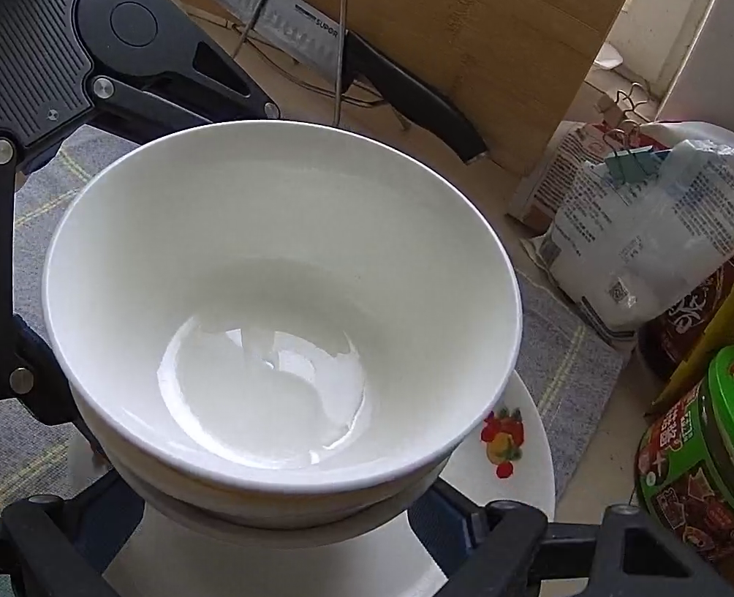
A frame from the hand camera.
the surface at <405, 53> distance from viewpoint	36.5 cm
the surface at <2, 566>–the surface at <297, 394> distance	8.6 cm
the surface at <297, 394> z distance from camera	14.2 cm
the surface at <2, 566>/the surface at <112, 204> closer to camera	the surface at <2, 566>
